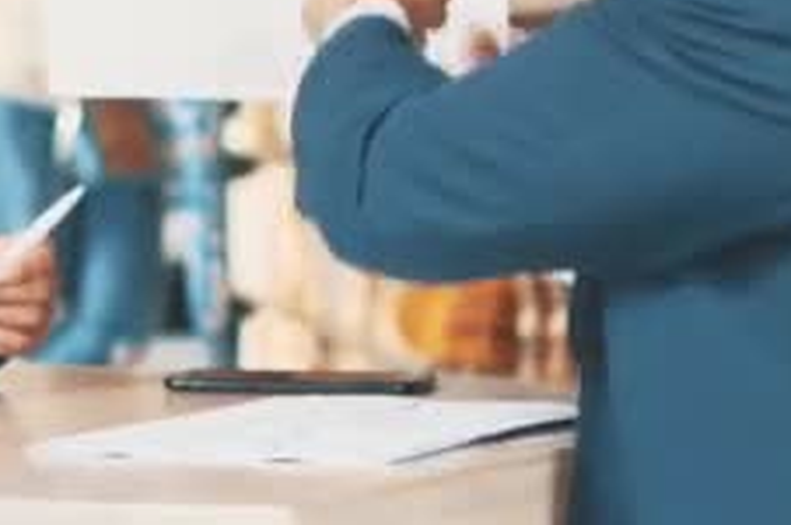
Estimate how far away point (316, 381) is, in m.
2.689
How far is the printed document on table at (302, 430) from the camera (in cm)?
235.2
